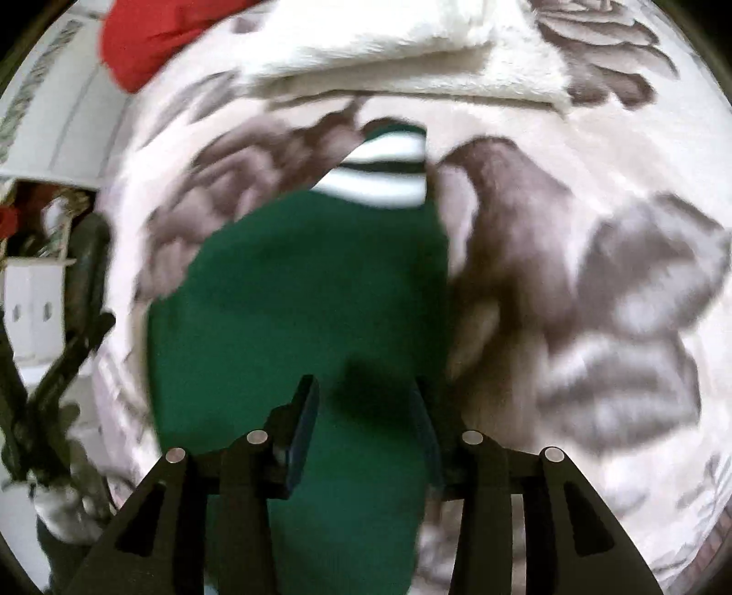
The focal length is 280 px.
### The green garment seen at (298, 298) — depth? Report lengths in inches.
around 7.6 inches

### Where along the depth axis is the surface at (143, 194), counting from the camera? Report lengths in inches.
around 12.0 inches

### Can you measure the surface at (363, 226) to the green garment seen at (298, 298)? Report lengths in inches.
around 2.6 inches

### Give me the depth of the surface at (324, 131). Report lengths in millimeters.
around 204 millimeters

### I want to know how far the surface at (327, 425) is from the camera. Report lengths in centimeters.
around 17.3 centimeters

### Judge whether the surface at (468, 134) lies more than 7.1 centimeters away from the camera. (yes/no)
yes

